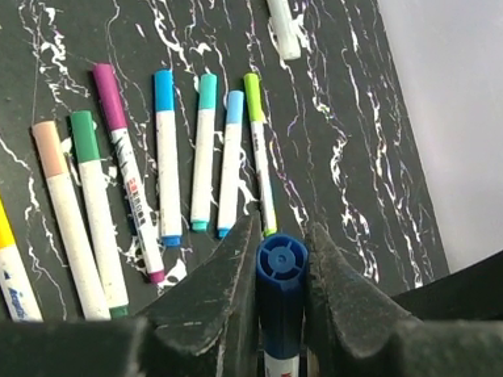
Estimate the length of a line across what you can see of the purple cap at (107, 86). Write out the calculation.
Physical size ≈ 4.1 cm
Endpoints: (101, 63), (118, 128)
Apparent size = √((118 - 101)² + (128 - 63)²) = 67 px
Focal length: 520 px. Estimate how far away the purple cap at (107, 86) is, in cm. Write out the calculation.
Distance = focal length × physical size / apparent size = 520 × 4.1 / 67 = 31.8 cm
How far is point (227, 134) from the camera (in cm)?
40.9
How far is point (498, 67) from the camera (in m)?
0.702
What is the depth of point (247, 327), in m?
0.093
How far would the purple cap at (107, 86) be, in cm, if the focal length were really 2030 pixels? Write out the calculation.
Distance = focal length × physical size / apparent size = 2030 × 4.1 / 67 = 124.2 cm
